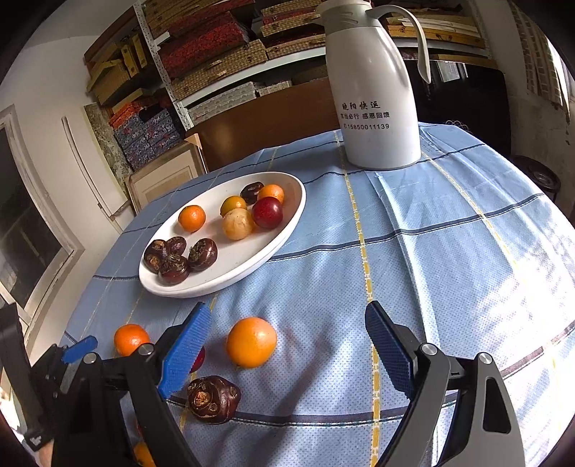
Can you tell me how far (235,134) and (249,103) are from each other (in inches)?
7.08

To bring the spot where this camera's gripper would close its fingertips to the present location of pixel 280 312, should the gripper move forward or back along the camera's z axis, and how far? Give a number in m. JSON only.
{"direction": "forward", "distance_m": 0.060}

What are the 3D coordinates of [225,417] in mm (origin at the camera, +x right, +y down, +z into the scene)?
(-46, 123, 117)

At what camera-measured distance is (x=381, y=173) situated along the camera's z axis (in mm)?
308

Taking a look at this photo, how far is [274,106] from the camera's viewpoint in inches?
37.20

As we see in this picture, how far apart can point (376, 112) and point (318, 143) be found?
24.1cm

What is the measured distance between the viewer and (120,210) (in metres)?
1.171

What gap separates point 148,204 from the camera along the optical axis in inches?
24.27

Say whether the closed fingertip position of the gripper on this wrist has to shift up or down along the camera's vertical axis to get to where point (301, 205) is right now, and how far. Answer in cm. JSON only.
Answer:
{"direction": "up", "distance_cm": 8.0}

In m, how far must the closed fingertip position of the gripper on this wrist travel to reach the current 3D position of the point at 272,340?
0.043

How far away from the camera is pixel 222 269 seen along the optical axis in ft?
0.813

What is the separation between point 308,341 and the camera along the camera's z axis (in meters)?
0.161

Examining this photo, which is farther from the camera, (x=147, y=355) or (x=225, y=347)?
(x=225, y=347)

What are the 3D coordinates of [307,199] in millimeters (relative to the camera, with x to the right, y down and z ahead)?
(25, -64, 311)

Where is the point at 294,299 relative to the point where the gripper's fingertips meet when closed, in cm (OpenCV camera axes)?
(0.3, 1.3, 6.7)

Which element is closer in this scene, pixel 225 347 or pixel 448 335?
pixel 448 335

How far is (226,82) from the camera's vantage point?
869 millimetres

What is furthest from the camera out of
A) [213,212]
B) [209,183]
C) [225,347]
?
[209,183]

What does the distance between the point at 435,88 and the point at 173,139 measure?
2.344m

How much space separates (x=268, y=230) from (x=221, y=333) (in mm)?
135

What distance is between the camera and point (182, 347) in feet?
0.264

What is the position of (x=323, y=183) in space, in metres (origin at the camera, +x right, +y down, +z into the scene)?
(0.053, -0.095, 0.331)

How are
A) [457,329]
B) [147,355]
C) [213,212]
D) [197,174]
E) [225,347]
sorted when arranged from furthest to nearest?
[197,174] > [213,212] > [225,347] > [457,329] > [147,355]

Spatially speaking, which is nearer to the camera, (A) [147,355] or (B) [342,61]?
(A) [147,355]

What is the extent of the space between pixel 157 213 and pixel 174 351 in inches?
21.84

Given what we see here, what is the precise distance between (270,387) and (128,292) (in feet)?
0.988

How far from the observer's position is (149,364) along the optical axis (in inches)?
2.45
